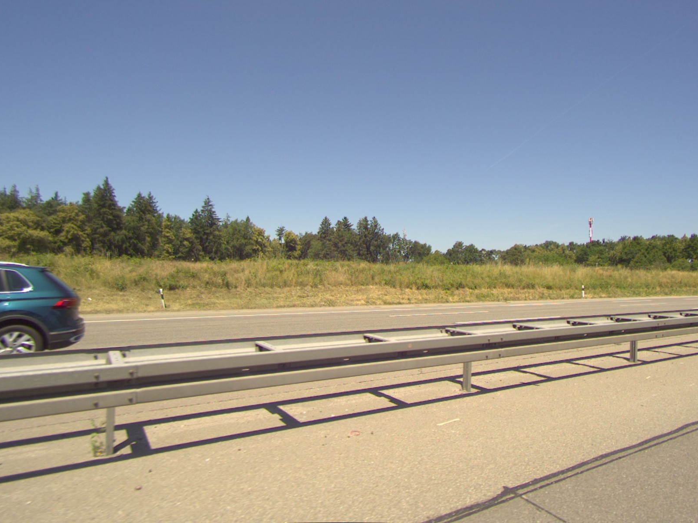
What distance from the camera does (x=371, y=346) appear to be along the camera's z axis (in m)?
4.21

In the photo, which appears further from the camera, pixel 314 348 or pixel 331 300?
pixel 331 300

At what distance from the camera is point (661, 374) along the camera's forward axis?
624 cm

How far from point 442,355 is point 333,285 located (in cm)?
2321

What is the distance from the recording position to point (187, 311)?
25.7ft

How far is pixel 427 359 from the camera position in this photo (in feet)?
15.1

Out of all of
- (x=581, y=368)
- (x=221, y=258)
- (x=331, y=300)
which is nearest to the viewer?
(x=581, y=368)

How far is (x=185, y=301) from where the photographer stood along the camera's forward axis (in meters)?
7.86

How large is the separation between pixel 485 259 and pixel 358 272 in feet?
47.1

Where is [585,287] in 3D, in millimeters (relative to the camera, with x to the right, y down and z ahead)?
(23379, 2478, 42797)

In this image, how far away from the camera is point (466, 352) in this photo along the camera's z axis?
493 centimetres

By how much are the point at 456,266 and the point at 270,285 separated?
17621 mm

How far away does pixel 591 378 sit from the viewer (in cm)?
596

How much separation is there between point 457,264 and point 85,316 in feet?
108

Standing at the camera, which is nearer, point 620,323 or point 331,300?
point 620,323

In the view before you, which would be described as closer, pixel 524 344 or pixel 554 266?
pixel 524 344

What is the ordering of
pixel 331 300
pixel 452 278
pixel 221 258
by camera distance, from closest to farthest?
pixel 331 300 → pixel 221 258 → pixel 452 278

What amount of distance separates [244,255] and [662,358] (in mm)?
23816

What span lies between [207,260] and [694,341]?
2333 centimetres

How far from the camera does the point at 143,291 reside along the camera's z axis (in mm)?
7495

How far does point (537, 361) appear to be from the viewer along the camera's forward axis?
6965mm

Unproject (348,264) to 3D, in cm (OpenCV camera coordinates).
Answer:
(-6, 22, 3052)

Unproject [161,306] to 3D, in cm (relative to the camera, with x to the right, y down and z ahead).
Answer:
(-333, 76, 757)
